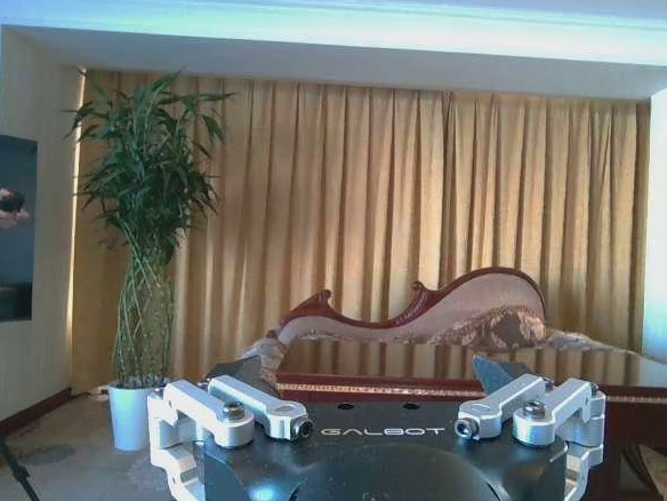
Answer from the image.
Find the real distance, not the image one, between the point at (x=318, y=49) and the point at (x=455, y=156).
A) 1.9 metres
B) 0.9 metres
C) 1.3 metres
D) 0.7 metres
C)
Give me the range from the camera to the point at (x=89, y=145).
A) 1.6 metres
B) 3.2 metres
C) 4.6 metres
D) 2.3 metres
B)
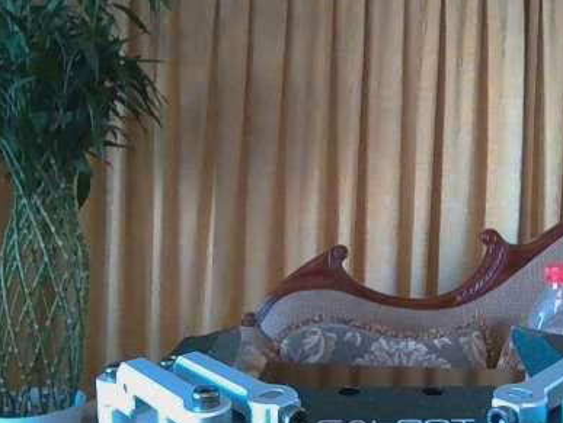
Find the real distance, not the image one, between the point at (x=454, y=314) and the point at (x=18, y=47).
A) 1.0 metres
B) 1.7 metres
B)
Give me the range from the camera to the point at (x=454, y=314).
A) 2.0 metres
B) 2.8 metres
A)
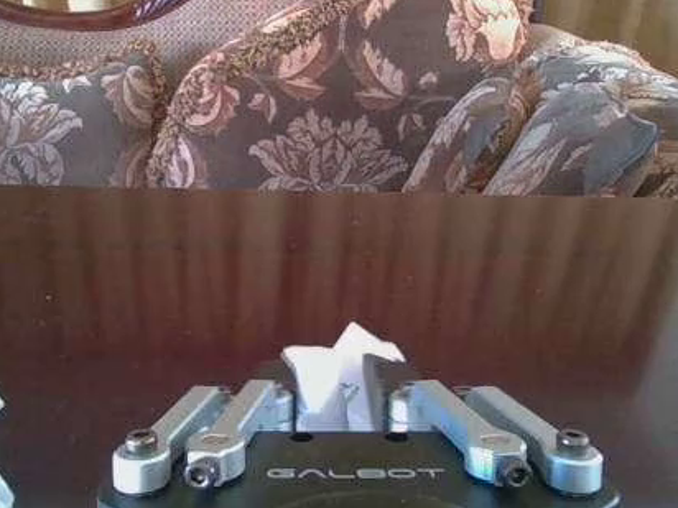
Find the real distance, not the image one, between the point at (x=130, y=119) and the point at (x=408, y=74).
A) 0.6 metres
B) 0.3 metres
A)
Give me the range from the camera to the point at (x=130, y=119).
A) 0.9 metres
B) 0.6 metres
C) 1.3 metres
C)
